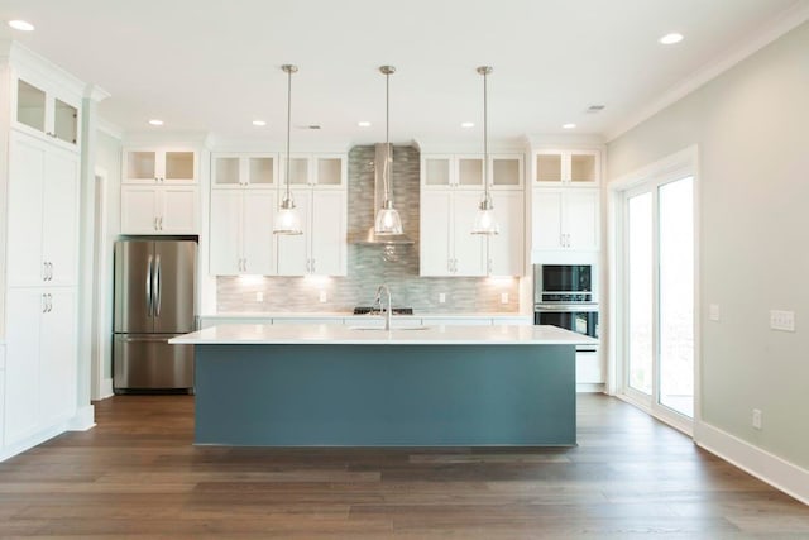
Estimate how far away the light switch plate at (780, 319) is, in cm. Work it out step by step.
Opposite edges: (769, 320), (795, 320)
Actual size ≈ 15.7 cm
Size in pixels = 795 - 769 = 26 px
Focal length ≈ 520 px
Depth = focal length × actual size / size in pixels = 520 × 15.7 / 26 = 314.0 cm
